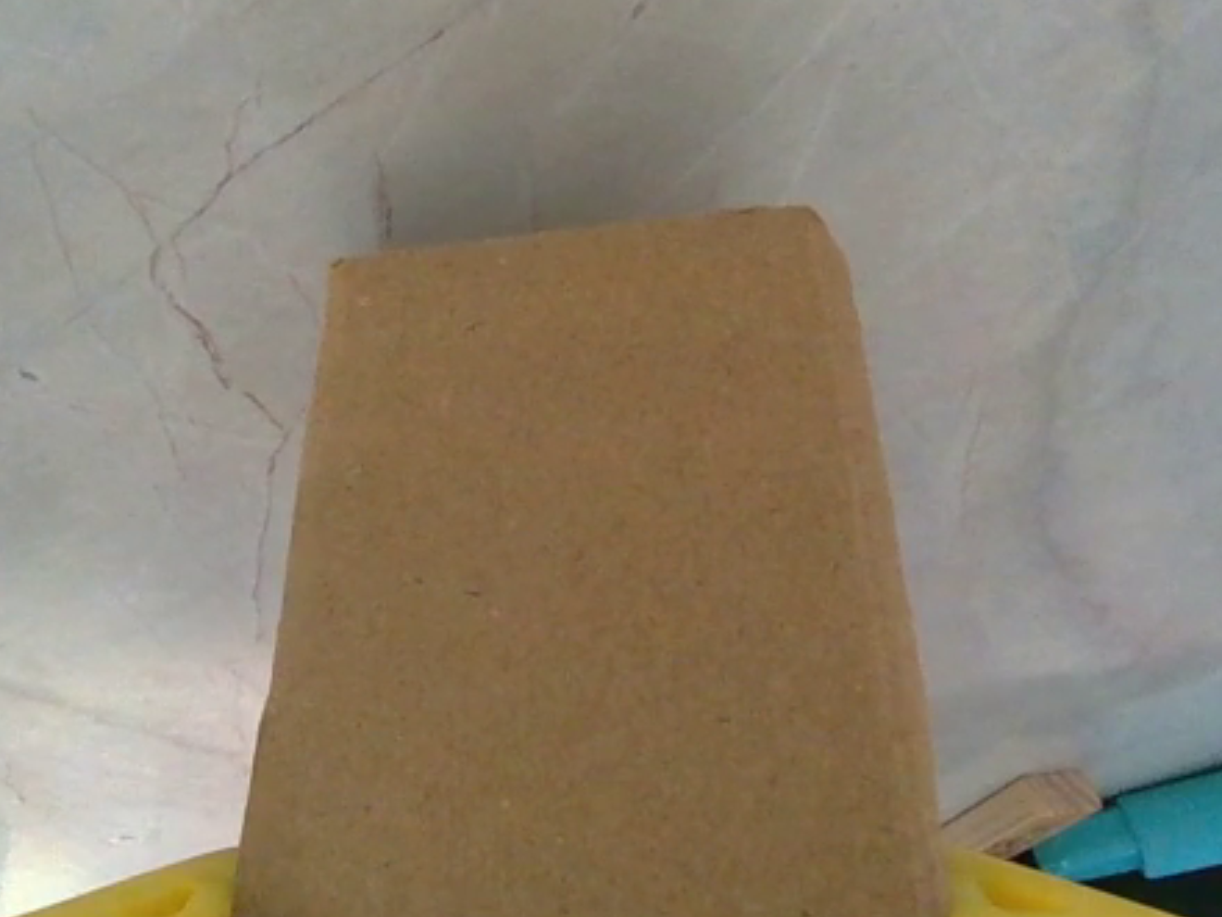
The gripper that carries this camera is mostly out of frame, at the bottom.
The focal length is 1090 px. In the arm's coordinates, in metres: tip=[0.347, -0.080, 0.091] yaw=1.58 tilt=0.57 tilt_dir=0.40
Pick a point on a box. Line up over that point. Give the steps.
Box: at (592, 862)
Spot straight below the gripper: (426, 287)
Error right in the image ≈ 0.000 m
Error up in the image ≈ 0.021 m (measured in the arm's xy plane; from this camera angle, the point appears below the landing spot)
Image right, in the arm's axes = (cos(yaw), sin(yaw)) = (cos(1.58), sin(1.58)) = (-0.009, 1.000)
Image up, in the arm's axes = (-sin(yaw), cos(yaw)) = (-1.000, -0.009)
Move = error right * image right + error up * image up = 0.000 * (-0.009, 1.000) + 0.021 * (-1.000, -0.009) = (-0.021, 0.000) m
Target = tip + move = (0.347, -0.080) + (-0.021, 0.000) = (0.326, -0.080) m
Distance to move = sqrt((-0.021)^2 + 0.000^2) = 0.021 m
Lined up to begin with (within 0.02 m)? 0.021 >= 0.02, so no
